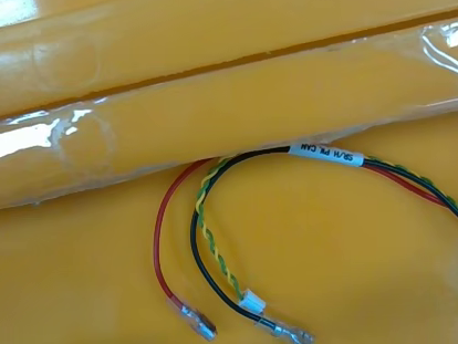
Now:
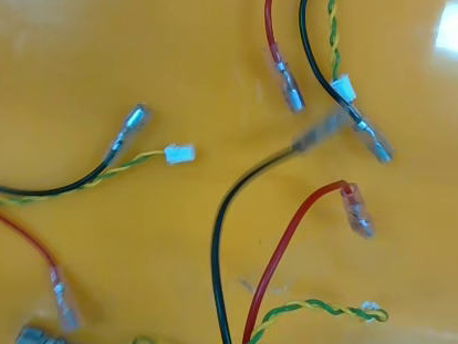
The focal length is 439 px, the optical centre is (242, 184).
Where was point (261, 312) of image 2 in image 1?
out of view
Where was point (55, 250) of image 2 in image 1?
out of view
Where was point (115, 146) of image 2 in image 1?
out of view
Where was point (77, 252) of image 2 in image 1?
out of view
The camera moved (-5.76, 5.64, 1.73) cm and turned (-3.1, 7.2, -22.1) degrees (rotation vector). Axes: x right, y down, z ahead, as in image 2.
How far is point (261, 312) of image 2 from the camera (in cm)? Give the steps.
In image 1: out of view, so can't triangulate
Estimated depth ≈ 15.8 cm
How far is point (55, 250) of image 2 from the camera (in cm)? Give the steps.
In image 1: out of view, so can't triangulate
Estimated depth ≈ 15.0 cm
